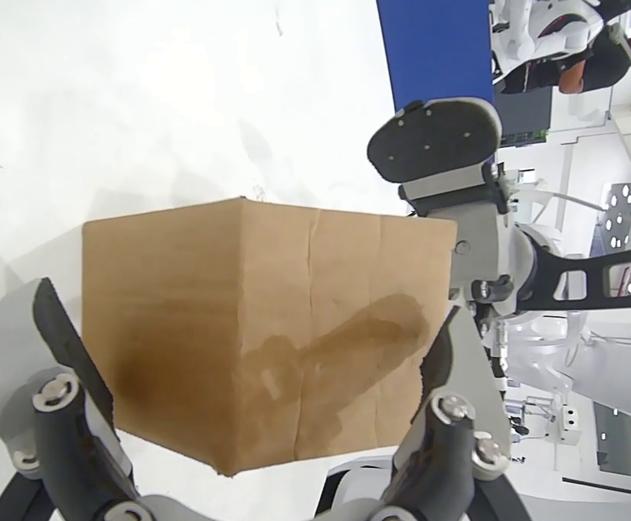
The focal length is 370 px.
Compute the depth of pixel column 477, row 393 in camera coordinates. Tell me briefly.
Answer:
Estimated at 9 cm.
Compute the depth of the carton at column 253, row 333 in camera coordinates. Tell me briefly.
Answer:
Estimated at 10 cm.
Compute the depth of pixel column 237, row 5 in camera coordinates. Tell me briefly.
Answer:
Estimated at 24 cm.
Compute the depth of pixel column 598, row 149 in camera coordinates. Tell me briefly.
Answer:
Estimated at 623 cm.
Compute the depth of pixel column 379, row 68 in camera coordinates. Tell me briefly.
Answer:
Estimated at 52 cm.
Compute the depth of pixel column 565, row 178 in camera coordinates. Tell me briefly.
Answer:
Estimated at 636 cm.
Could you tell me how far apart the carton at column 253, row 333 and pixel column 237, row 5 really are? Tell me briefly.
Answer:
Just about 23 cm.
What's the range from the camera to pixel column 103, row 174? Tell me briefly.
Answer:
Estimated at 15 cm.
